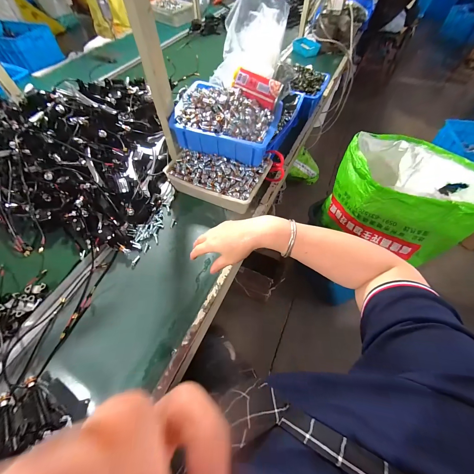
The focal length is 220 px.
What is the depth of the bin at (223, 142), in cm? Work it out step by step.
Edge pixels: (174, 109), (274, 134)
True size ≈ 25.7 cm
Size in the image = √((274 − 174)² + (134 − 109)²) = 103 px
Depth = focal length × true size ÷ size in the image = 220 × 25.7 ÷ 103 = 54.9 cm
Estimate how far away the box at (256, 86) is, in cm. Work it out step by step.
Edge pixels: (233, 77), (278, 96)
True size ≈ 11.4 cm
Size in the image = √((278 − 233)² + (96 − 77)²) = 49 px
Depth = focal length × true size ÷ size in the image = 220 × 11.4 ÷ 49 = 51.2 cm
